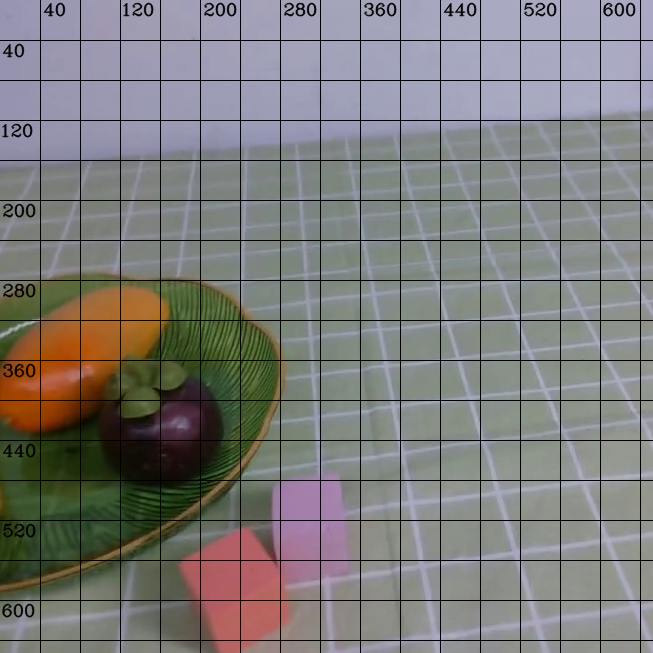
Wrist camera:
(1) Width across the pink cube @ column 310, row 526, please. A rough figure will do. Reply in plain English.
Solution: Maybe 4 cm.
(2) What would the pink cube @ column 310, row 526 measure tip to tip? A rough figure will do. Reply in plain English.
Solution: I'd say 5 cm.
